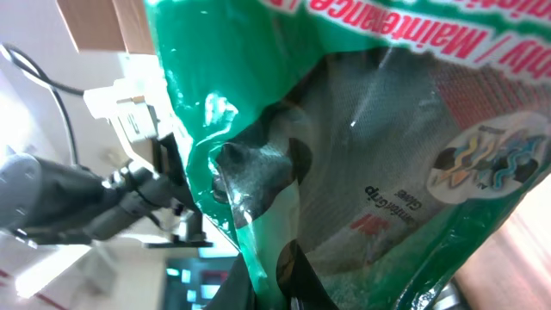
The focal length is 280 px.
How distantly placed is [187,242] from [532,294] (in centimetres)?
46.3

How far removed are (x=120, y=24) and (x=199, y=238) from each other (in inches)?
27.24

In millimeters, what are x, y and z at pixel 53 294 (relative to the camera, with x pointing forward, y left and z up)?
(2720, 2154, -1376)

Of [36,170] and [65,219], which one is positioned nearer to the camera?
[36,170]

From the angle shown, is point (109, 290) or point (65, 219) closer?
point (65, 219)

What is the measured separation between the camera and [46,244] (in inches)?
9.74

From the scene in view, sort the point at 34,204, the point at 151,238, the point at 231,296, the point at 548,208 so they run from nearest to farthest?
the point at 231,296 → the point at 34,204 → the point at 548,208 → the point at 151,238

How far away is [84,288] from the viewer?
286.5cm

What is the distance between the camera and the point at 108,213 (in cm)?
27.2

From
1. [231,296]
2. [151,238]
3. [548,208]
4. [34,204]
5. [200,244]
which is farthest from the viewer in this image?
[200,244]

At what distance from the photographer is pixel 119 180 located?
0.902ft

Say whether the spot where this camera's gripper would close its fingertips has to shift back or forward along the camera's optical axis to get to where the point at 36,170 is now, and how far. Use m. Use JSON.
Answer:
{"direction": "forward", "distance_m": 0.123}

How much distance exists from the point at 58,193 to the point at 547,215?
0.435 meters

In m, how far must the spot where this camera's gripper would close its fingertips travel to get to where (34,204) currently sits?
0.218

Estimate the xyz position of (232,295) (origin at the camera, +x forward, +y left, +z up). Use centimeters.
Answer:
(6.0, 0.9, -3.0)

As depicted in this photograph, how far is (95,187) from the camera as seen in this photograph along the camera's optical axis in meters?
0.266

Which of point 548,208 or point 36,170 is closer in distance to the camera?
point 36,170

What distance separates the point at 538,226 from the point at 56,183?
43.7 cm

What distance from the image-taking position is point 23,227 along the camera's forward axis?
0.213 meters

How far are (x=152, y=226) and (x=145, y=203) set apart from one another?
0.184m

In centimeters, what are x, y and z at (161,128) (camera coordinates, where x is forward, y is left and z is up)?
(26.0, 10.4, 2.4)

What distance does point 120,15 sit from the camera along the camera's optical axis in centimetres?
80.3

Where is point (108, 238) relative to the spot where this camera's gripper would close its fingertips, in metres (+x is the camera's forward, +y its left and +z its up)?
(0.184, 0.165, -0.050)

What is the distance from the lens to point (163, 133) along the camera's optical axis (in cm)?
26.1

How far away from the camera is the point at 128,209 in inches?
10.79

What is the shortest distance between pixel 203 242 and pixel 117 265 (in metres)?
3.144

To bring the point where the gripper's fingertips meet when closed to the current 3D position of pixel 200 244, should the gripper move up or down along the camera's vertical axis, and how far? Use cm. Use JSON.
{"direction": "down", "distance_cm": 12.4}
